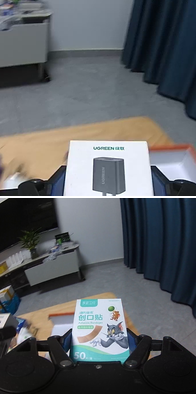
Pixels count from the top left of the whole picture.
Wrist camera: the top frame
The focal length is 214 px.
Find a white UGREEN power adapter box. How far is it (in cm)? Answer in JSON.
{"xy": [108, 184], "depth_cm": 10.7}
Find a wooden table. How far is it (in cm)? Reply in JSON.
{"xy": [40, 144], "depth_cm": 33.4}
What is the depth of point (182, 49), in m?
1.261
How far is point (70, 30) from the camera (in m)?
1.605
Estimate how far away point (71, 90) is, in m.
1.159
